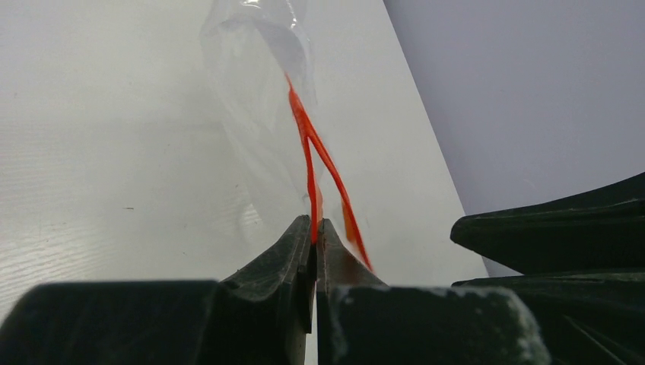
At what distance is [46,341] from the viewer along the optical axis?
30 millimetres

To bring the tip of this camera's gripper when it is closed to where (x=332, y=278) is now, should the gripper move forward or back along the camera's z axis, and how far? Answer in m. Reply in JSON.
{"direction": "back", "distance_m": 0.071}

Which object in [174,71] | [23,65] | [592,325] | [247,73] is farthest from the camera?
[247,73]

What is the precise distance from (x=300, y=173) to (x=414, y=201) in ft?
0.812

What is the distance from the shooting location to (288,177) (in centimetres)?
41.9

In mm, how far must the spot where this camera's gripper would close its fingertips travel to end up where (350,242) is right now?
313

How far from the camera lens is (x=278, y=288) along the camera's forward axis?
0.228 feet

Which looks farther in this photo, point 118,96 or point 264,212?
point 264,212

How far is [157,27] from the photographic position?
14.27 inches

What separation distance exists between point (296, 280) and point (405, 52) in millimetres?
784

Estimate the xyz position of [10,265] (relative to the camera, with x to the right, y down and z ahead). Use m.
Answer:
(-0.226, 0.057, 0.234)

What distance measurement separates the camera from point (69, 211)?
26.4 centimetres

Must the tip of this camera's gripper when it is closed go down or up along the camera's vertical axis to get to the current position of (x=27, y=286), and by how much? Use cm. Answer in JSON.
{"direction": "down", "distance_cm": 5.6}

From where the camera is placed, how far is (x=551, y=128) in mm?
595

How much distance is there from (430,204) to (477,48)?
1.096 feet

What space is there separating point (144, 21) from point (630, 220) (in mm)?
436

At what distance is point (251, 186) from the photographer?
1.246ft

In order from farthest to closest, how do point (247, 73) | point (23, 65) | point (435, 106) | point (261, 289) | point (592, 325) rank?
point (435, 106) → point (247, 73) → point (23, 65) → point (592, 325) → point (261, 289)

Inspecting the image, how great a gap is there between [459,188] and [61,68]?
2.268ft

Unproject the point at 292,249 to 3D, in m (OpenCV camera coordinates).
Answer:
(-0.010, 0.019, 0.100)

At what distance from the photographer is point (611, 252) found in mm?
148

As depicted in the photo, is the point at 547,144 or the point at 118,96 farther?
the point at 547,144

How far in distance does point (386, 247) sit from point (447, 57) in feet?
1.484

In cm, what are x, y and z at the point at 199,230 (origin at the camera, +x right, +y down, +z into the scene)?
(-12.7, 4.3, 32.7)

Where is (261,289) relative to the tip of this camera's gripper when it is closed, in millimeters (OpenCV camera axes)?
(-9, 5, -80)

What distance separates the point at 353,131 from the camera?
0.531 metres
